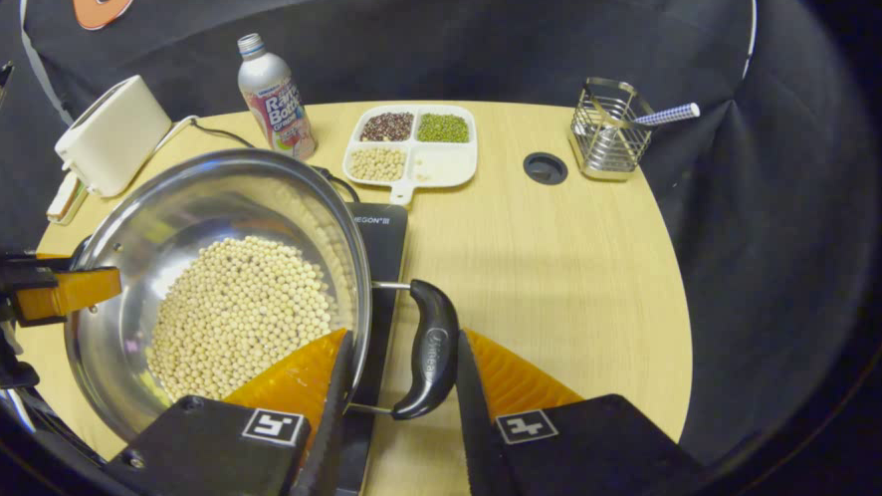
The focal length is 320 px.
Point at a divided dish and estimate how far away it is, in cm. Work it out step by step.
Pixel: (414, 144)
Edges: (344, 154), (478, 154)
Apparent size = 478 - 344 = 134 px
Physical size ≈ 15.9 cm
Distance from the camera = focal length × physical size / apparent size = 320 × 15.9 / 134 = 38.0 cm
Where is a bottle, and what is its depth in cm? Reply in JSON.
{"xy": [273, 99], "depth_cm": 32.2}
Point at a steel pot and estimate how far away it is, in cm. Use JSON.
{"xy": [197, 194], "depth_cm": 22.4}
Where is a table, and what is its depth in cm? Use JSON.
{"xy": [545, 168], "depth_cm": 33.1}
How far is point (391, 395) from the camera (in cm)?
19.8
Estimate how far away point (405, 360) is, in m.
0.219
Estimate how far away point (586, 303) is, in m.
0.229
